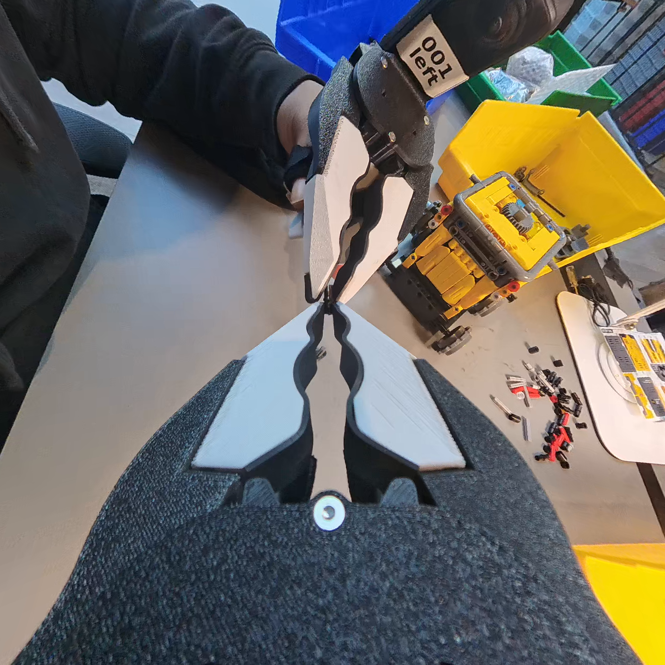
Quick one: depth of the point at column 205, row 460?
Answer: 2.5 in
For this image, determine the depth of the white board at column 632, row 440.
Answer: 13.3 in
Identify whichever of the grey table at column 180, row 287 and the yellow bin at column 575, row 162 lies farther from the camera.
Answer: The yellow bin
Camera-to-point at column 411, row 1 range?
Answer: 18.0 in
